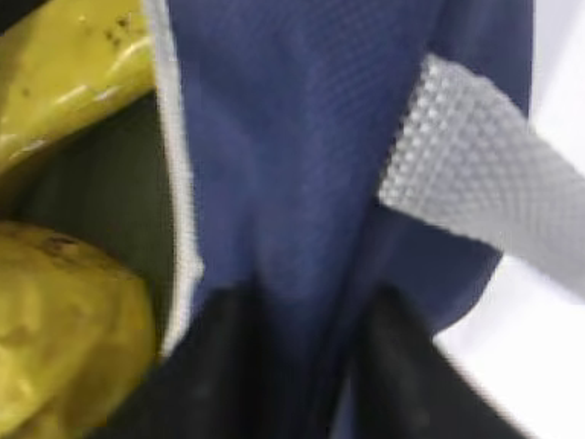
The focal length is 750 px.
the surface at <512, 436> depth (centimeters): 8.5
the surface at <524, 372> z-depth (centimeters): 9.1
the surface at <517, 436> ↔ the surface at <544, 316> distance (centimeters): 18.2
3D distance between the surface at <524, 372> and the surface at <512, 436> (centimeters): 0.9
the surface at <561, 340> ↔ the surface at <552, 139> distance (centimeters): 6.8
estimated depth of the surface at <552, 139> (centimeters): 25.0
camera proximity the surface at <517, 436> vs the surface at <541, 58>: surface at <517, 436>
camera depth of the surface at <561, 340> (centimeters): 25.6
